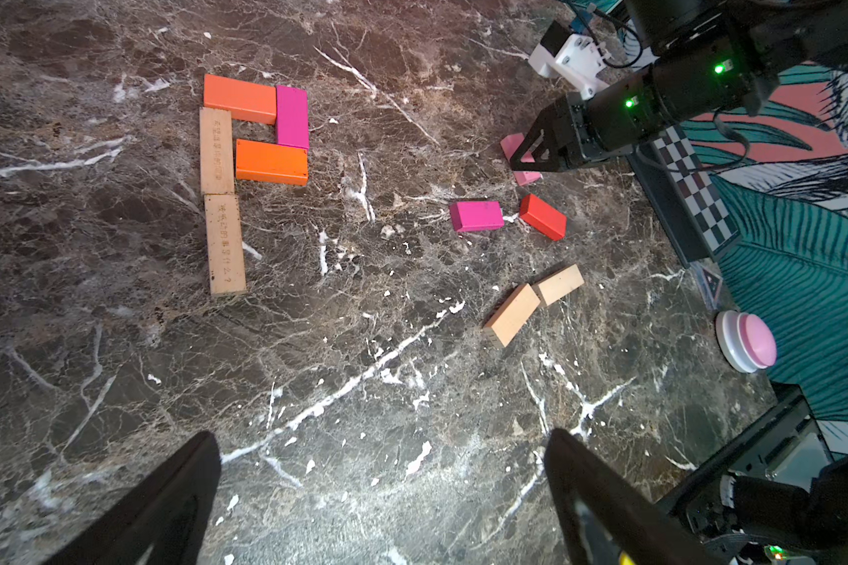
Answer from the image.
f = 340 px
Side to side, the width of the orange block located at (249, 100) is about 33 millimeters.
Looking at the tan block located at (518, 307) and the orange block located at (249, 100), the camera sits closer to the orange block.
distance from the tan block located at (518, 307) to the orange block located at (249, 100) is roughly 326 millimeters
